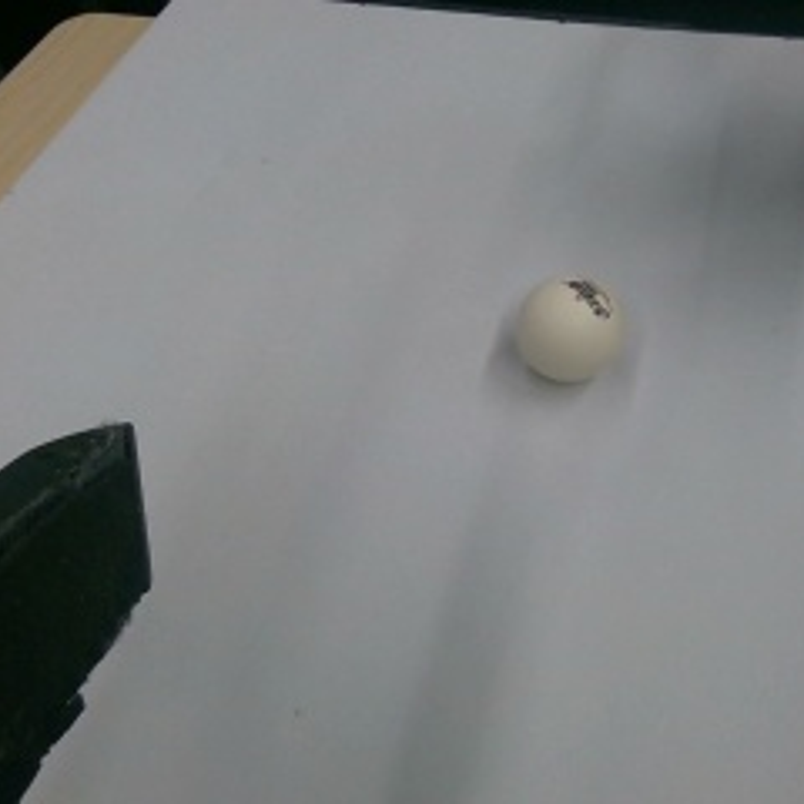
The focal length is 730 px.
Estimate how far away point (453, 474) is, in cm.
27.5
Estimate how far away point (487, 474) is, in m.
0.274
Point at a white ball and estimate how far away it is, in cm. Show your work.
Pixel: (571, 313)
Endpoints: (517, 329), (621, 329)
Span in pixels = 621 − 517 = 104 px
Physical span ≈ 3.8 cm
Distance = focal length × physical span ÷ span in pixels = 730 × 3.8 ÷ 104 = 26.7 cm
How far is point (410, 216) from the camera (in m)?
0.351
